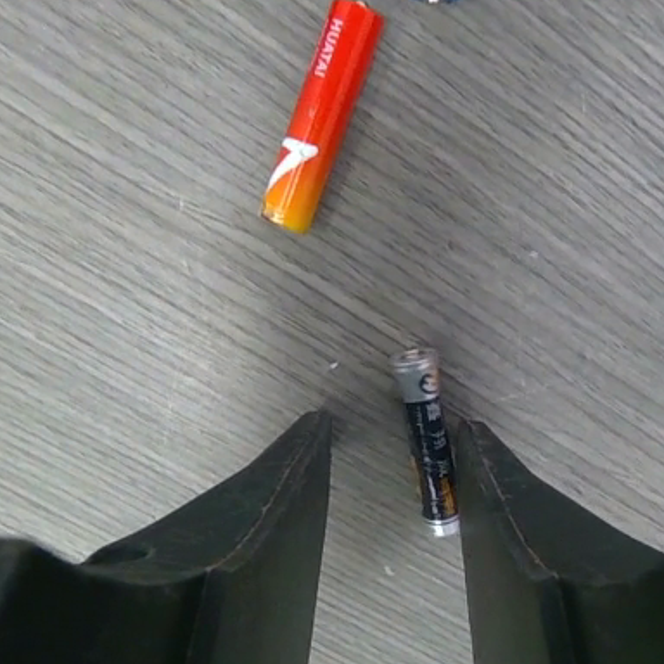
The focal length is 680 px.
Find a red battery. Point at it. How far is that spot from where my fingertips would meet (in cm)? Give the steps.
Where the fingertips would meet: pixel (391, 429), depth ~ 14.9 cm
Red battery: pixel (320, 114), depth ~ 12.4 cm
Forward = object depth - fingertip depth = 12.4 - 14.9 = -2.5 cm
Right of the fingertips ~ -1.2 cm
Down from the fingertips ~ -6.1 cm
Straight-line distance = sqrt(forward**2 + right**2 + down**2) = sqrt((-2.5)**2 + (-1.2)**2 + (-6.1)**2) = 6.7 cm
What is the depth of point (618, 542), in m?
0.080
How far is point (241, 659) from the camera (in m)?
0.065
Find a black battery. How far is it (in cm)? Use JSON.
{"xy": [427, 452], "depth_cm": 14.9}
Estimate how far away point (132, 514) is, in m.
0.154
